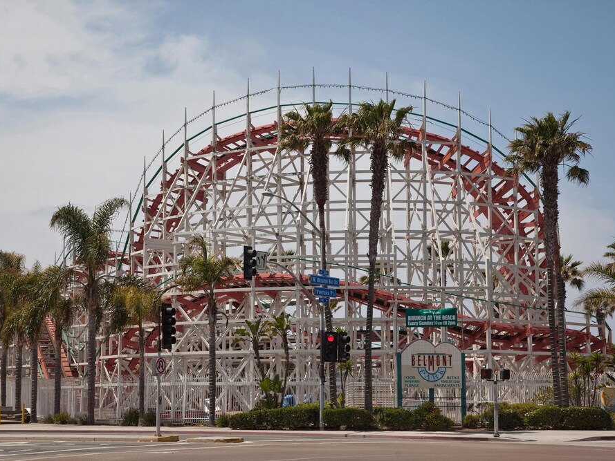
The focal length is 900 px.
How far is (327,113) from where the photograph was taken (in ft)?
118

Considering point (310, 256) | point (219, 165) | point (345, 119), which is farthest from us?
point (219, 165)

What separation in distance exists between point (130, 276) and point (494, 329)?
1736cm

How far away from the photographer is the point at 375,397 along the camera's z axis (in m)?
37.2

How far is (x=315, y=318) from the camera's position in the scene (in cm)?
4106

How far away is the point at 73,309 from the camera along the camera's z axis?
44277 mm

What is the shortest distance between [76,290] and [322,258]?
28257mm

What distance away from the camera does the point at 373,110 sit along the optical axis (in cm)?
3554

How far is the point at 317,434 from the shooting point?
30.3 metres

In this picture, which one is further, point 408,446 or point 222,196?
point 222,196

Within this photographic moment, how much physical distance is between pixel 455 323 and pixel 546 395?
21.6ft

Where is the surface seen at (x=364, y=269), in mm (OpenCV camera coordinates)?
(2579, 1792, 41101)

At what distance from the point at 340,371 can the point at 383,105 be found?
1591 centimetres

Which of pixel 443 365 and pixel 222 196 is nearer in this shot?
pixel 443 365

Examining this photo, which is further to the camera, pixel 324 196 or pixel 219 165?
pixel 219 165

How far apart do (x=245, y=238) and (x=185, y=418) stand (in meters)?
10.5

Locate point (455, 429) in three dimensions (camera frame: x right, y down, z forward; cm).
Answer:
(545, 733, 3326)

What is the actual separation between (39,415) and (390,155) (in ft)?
72.8

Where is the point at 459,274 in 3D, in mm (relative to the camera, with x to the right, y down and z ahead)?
(7357, 2150, 43864)

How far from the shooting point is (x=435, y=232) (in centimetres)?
4381

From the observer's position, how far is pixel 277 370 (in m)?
42.3

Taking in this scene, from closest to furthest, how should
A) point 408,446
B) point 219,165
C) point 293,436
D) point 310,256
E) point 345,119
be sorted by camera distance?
point 408,446 < point 293,436 < point 345,119 < point 310,256 < point 219,165

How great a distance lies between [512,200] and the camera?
5082cm
